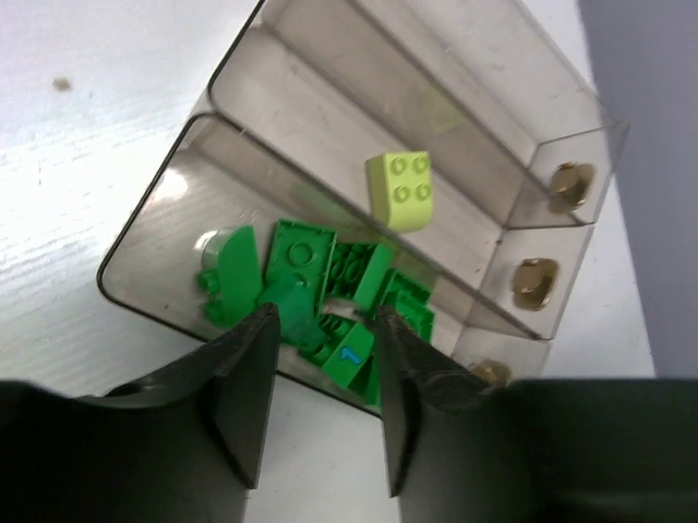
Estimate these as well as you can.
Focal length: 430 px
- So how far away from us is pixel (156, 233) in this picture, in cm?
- That's 20.7 cm.
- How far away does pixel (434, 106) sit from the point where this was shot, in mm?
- About 227 mm from the camera.
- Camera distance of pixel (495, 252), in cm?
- Maybe 31.7 cm.
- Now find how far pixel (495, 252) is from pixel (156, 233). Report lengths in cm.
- It comes to 23.2 cm.
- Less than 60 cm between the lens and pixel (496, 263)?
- yes
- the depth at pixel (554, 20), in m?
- Approximately 0.342 m.
